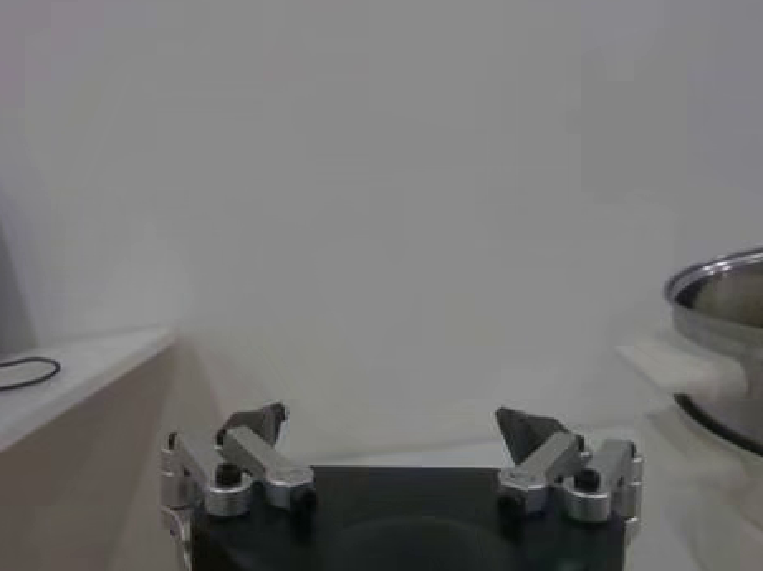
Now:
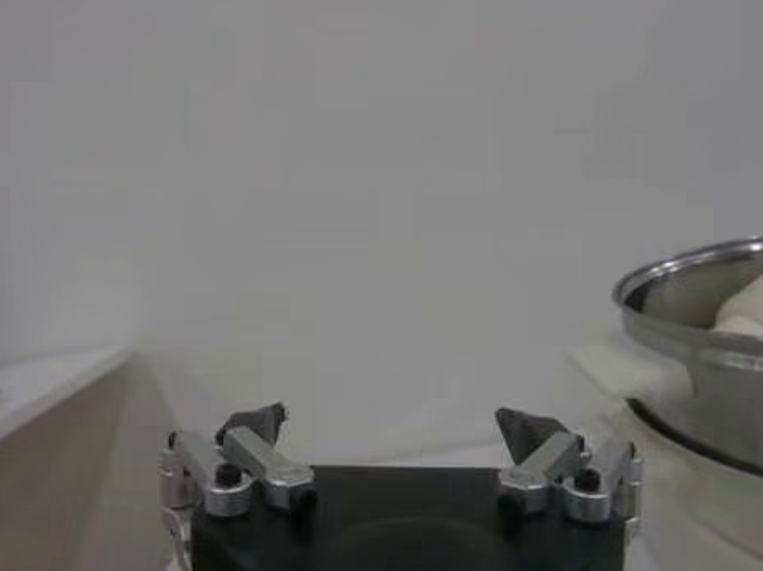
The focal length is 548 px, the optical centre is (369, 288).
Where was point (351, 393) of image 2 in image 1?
[391, 381]
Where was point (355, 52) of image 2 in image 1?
[405, 45]
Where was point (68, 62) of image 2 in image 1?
[126, 53]
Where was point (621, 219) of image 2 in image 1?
[668, 217]
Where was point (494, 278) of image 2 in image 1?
[536, 273]
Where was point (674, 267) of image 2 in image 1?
[727, 266]
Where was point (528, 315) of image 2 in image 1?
[570, 310]
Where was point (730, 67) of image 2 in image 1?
out of view
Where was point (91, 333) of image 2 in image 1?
[142, 315]
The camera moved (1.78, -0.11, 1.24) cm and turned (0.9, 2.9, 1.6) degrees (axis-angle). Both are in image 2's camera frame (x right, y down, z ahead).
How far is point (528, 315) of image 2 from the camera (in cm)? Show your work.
Same point in image 1: (570, 310)
Lens distortion: small
Corrected for the turn = (570, 310) rotated by (-0.9, -2.9, -1.6) degrees = (540, 313)
Parallax in x = 540 − 528 = 12 px
Pixels from centre = 540 − 369 = 171 px
Depth = (focal length × move right − pixels from centre × move ahead) / parallax = (548 × 1.78 − 171 × 1.24) / 12 = (975.44 − 212.04) / 12 = 763.4 / 12 = 63.6 cm
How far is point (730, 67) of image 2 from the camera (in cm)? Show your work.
Same point in image 1: out of view, so can't triangulate
Estimated depth ≈ 57.9 cm
